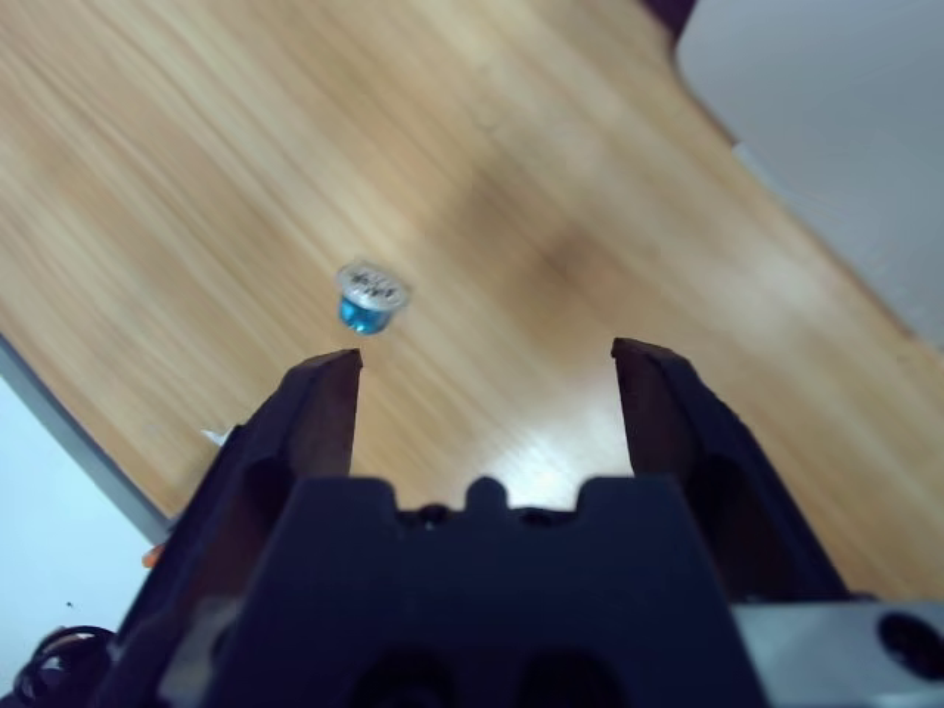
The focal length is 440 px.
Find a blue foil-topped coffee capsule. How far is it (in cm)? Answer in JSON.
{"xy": [375, 294], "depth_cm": 21.8}
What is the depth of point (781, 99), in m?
0.156
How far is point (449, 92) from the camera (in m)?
0.216
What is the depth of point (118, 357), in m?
0.267
